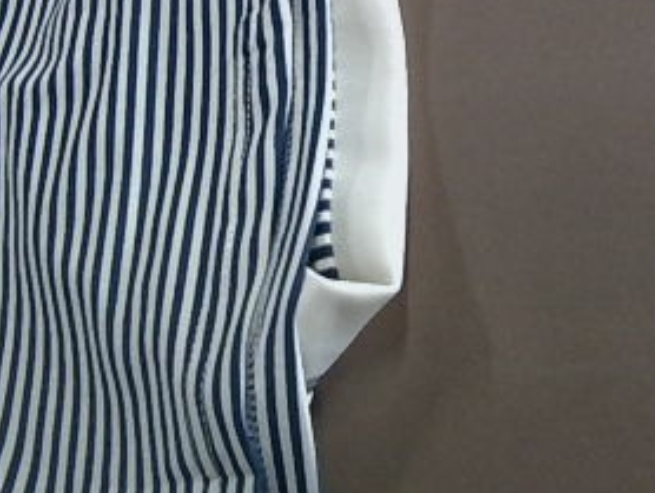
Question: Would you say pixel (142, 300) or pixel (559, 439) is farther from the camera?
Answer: pixel (142, 300)

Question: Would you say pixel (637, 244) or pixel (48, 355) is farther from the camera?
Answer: pixel (48, 355)

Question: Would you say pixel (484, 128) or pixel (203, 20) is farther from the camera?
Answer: pixel (203, 20)

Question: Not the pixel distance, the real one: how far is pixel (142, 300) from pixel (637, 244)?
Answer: 141 millimetres

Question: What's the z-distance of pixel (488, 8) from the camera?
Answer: 315 millimetres

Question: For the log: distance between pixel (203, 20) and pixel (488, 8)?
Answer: 95 millimetres

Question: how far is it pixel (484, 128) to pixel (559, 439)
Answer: 89 millimetres

